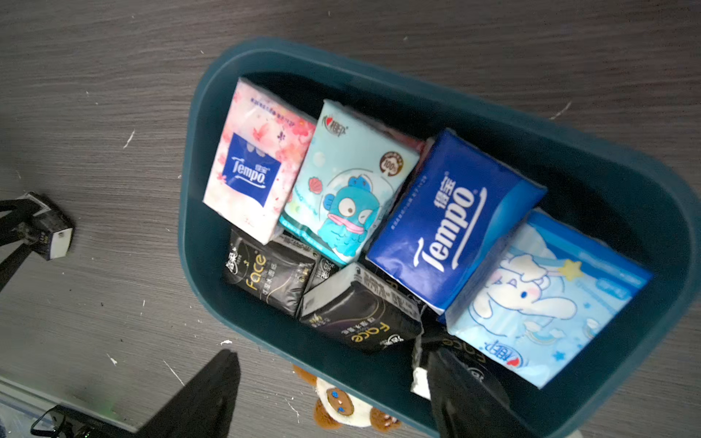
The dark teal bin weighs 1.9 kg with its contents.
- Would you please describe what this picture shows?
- A dark teal bin holding several tissue packs in assorted colours sits on a dark wood-grain surface, with a brown and white plush toy partly visible beside it and dark gripper fingers at the bottom edge.
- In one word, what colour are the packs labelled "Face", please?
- Black
- Can you measure the dark teal storage box at (198, 125) to the pink pack at (258, 159) (centimetres)? A rough figure will do. Don't use digits.
- Four centimetres.
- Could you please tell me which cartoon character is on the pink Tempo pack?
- The pink Tempo pack has no cartoon character on it, but rather a blue logo panel on a mottled pink and white design.
- Tell me the distance from the viewpoint to the pink pack at (258, 159). Answer in centimetres. A rough figure will do. Don't use digits.
- Thirteen centimetres.
- Which is the more faraway one, pixel (611, 158) or the dark teal storage box at (198, 125)?
- The dark teal storage box at (198, 125).
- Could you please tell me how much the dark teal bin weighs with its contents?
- The dark teal bin weighs 1.9 kg with its contents.
